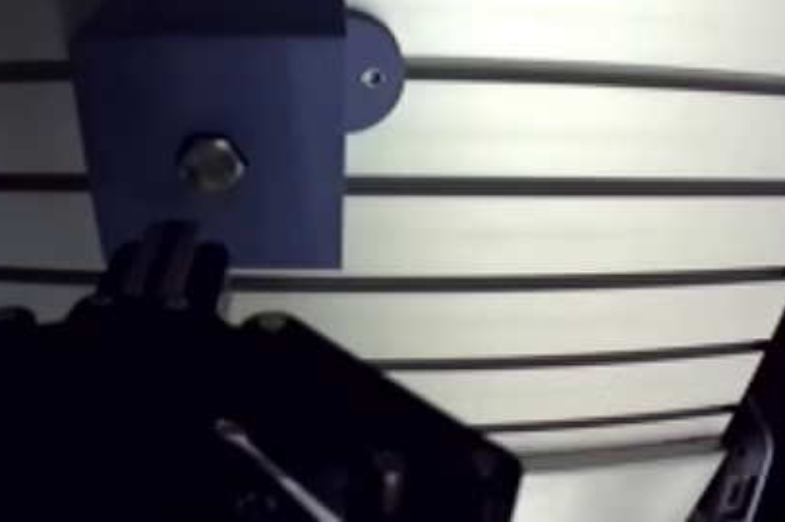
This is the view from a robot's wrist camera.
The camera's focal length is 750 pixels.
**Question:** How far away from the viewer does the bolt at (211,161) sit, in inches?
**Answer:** Its depth is about 8.0 in.

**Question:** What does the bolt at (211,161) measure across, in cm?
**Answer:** 1.8 cm wide.

